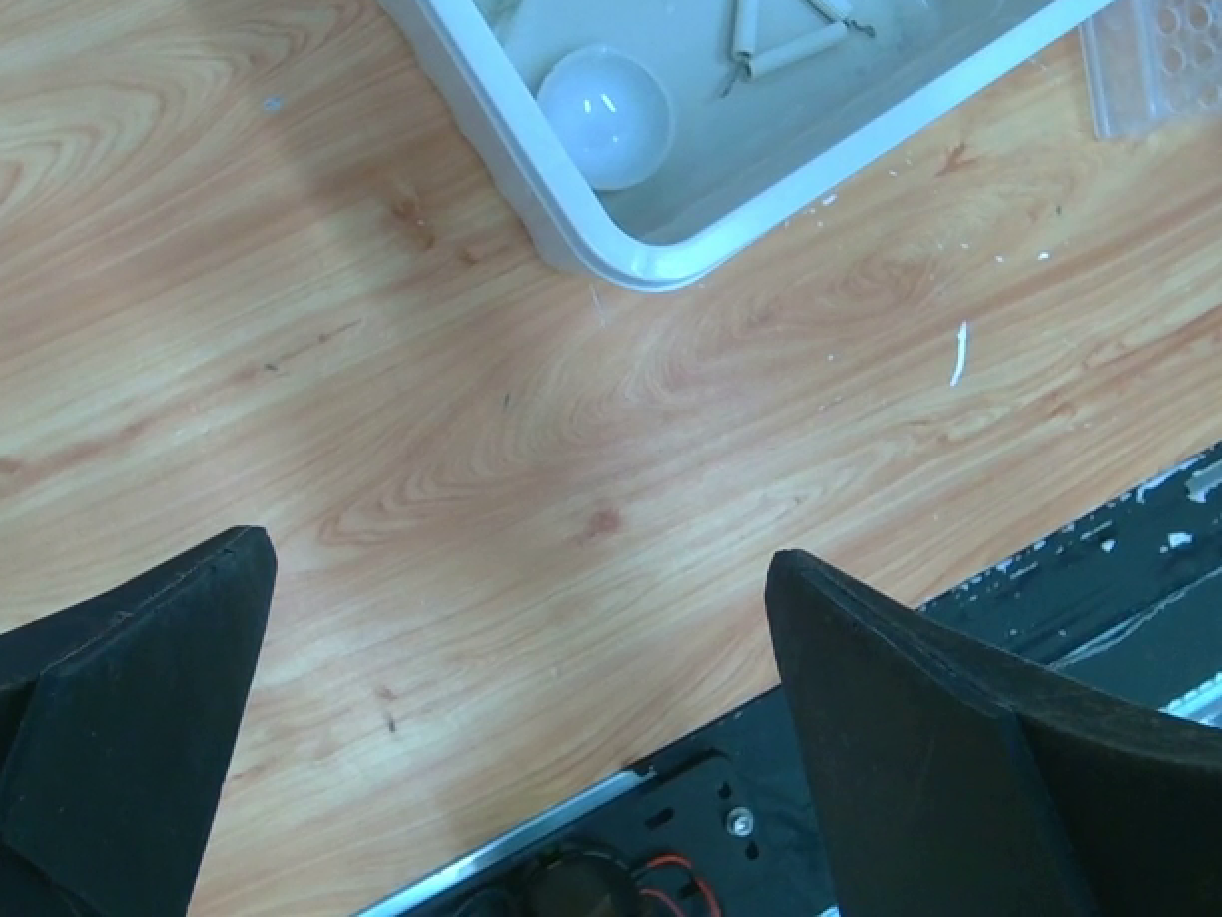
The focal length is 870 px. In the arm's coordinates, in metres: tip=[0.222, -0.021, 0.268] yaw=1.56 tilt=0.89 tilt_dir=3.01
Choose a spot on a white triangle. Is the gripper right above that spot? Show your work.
White triangle: pixel (795, 8)
Going straight down, the gripper lands at: (439, 490)
Gap right in the picture ≈ 0.170 m
Gap up in the picture ≈ 0.240 m
Picture right, in the arm's axes = (cos(yaw), sin(yaw)) = (cos(1.56), sin(1.56)) = (0.011, 1.000)
Picture up, in the arm's axes = (-sin(yaw), cos(yaw)) = (-1.000, 0.011)
Move = gap right · picture right + gap up · picture up = 0.170 · (0.011, 1.000) + 0.240 · (-1.000, 0.011) = (-0.238, 0.173) m
New position = tip + move = (0.222, -0.021) + (-0.238, 0.173) = (-0.016, 0.152) m
Length of the move = √((-0.238)² + 0.173²) = 0.294 m
Lined up (within 0.02 m)? 0.294 ≥ 0.02, so no
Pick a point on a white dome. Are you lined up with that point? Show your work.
White dome: pixel (610, 114)
Going straight down, the gripper lands at: (439, 490)
Gap right in the picture ≈ 0.072 m
Gap up in the picture ≈ 0.172 m
Picture right, in the arm's axes = (cos(yaw), sin(yaw)) = (cos(1.56), sin(1.56)) = (0.011, 1.000)
Picture up, in the arm's axes = (-sin(yaw), cos(yaw)) = (-1.000, 0.011)
Move = gap right · picture right + gap up · picture up = 0.072 · (0.011, 1.000) + 0.172 · (-1.000, 0.011) = (-0.171, 0.074) m
New position = tip + move = (0.222, -0.021) + (-0.171, 0.074) = (0.051, 0.053) m
Length of the move = √((-0.171)² + 0.074²) = 0.186 m
Lined up (within 0.02 m)? 0.186 ≥ 0.02, so no
